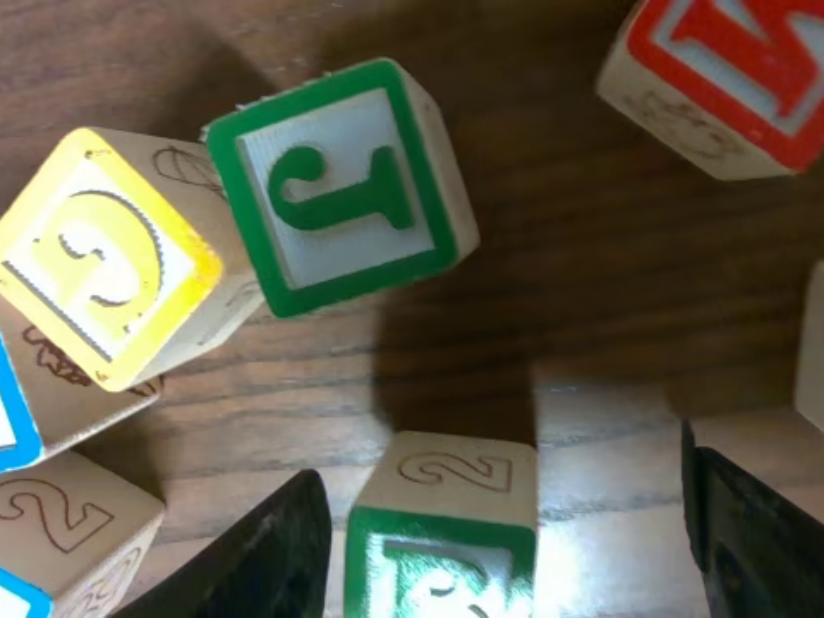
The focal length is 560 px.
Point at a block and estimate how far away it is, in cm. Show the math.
Position in the image: (333, 153)
Opposite edges: (307, 85), (382, 288)
Size in the image = √((382 - 307)² + (288 - 85)²) = 216 px
Actual size ≈ 3.0 cm
Distance from the camera = focal length · actual size / size in the image = 560 · 3.0 / 216 = 7.8 cm
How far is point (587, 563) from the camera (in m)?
0.119
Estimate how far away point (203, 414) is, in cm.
12.0
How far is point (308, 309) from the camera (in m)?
0.081
